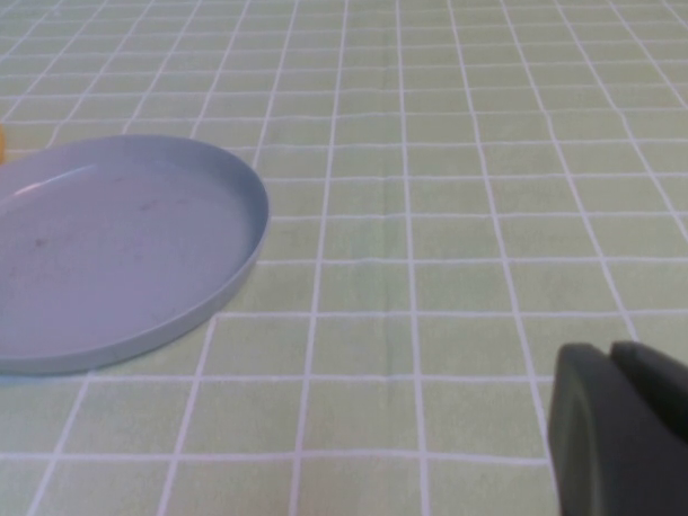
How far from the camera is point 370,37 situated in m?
0.610

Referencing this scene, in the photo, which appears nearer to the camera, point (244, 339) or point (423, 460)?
point (423, 460)

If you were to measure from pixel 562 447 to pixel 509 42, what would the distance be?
1.748 feet

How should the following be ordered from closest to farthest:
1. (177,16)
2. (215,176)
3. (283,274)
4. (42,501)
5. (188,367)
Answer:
(42,501)
(188,367)
(283,274)
(215,176)
(177,16)

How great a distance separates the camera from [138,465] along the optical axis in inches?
10.54

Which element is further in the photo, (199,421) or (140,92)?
(140,92)

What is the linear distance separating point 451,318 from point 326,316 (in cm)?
6.0

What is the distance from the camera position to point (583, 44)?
0.580m

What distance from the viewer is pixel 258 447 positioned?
27.2cm

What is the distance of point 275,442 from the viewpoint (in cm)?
27.4

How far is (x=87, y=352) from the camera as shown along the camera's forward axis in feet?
0.981

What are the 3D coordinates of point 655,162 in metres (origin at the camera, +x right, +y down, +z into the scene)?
(0.195, -0.059, 0.431)

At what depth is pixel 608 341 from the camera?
311 millimetres

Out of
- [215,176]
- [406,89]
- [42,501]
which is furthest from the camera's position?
[406,89]

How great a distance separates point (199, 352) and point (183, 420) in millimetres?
39

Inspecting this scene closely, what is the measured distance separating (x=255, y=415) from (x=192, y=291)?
3.42 inches

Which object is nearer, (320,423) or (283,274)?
(320,423)

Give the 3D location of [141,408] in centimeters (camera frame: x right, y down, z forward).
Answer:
(-8.5, 6.4, 29.0)

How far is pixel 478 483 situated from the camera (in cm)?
25.6

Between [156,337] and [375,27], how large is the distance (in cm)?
41.4

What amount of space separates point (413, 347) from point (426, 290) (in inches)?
1.62

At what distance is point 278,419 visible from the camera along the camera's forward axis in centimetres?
28.3

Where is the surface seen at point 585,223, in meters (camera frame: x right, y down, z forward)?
(0.135, -0.019, 0.383)
